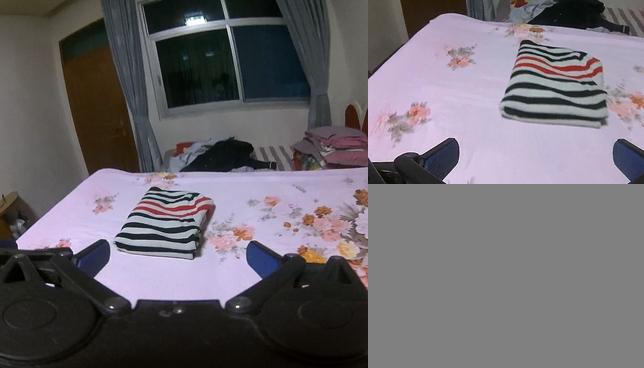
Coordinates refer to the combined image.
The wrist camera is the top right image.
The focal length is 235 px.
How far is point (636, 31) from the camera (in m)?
1.604
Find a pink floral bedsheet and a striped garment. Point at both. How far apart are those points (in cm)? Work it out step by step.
Pink floral bedsheet: pixel (474, 149), depth ≈ 44.4 cm
Striped garment: pixel (556, 83), depth ≈ 55.3 cm
Gap across the image ≈ 21.5 cm
Depth gap = 55.3 - 44.4 = 10.9 cm
Distance = √(gap across the image² + depth gap²) = √(21.5² + 10.9²) = 24.1 cm
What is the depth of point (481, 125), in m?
0.493
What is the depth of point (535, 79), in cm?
56.0
